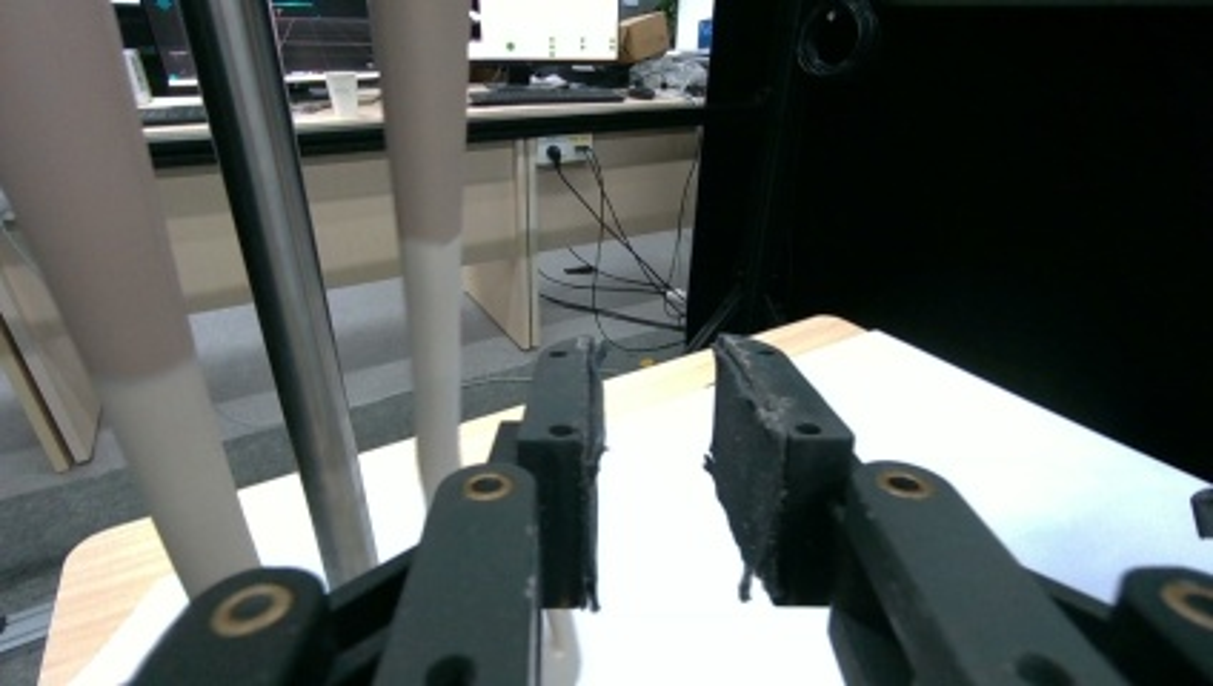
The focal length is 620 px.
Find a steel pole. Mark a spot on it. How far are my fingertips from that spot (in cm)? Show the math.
Where the fingertips would meet: pixel (658, 384), depth ≈ 11.4 cm
Steel pole: pixel (276, 287), depth ≈ 16.2 cm
Ahead = object depth - fingertip depth = 16.2 - 11.4 = 4.8 cm
Right of the fingertips ≈ -9.6 cm
Down from the fingertips ≈ -2.2 cm
Distance = sqrt(ahead^2 + right^2 + down^2) = sqrt(4.8^2 + (-9.6)^2 + (-2.2)^2) = 11.0 cm
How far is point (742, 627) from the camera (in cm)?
37.7
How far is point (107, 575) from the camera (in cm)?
41.9
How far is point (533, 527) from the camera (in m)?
0.06
